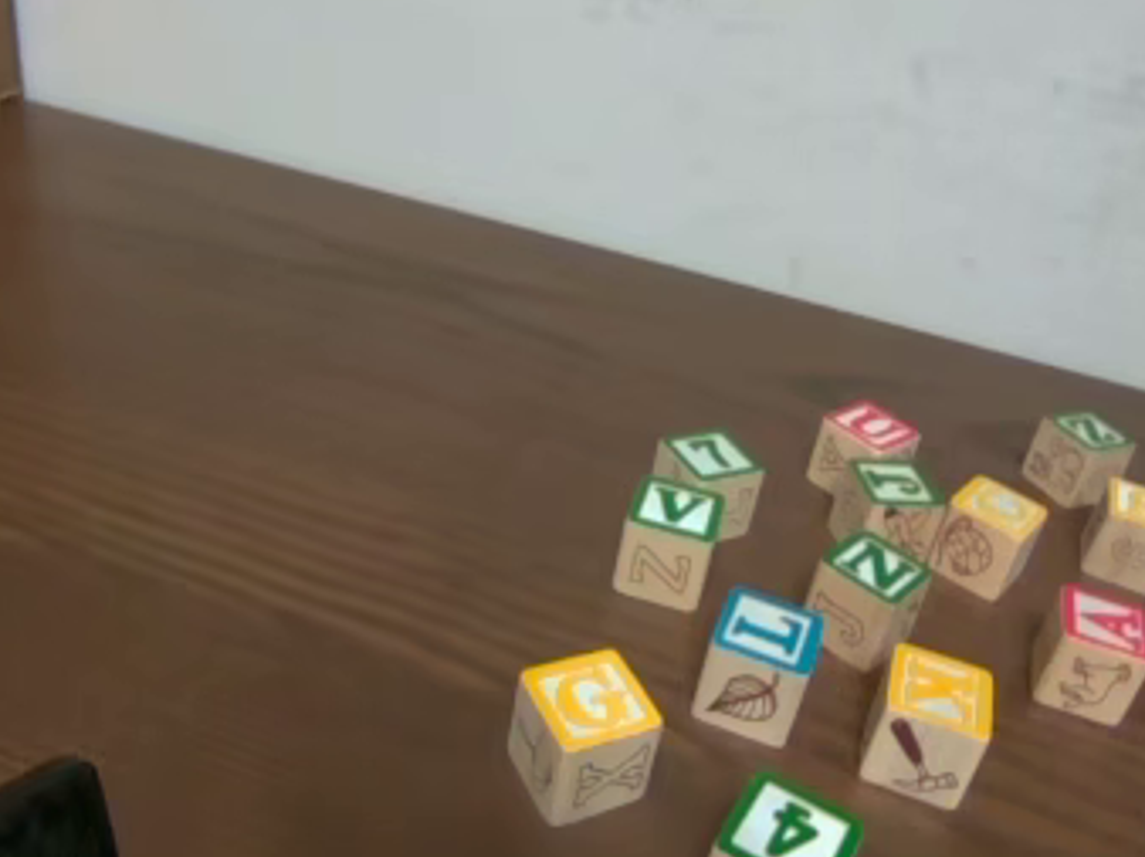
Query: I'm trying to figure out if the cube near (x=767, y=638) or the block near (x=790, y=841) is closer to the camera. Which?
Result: It's the block.
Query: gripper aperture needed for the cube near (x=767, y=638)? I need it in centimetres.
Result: Just about 2.9 cm.
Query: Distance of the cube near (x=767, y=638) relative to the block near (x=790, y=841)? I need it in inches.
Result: About 2.8 in.
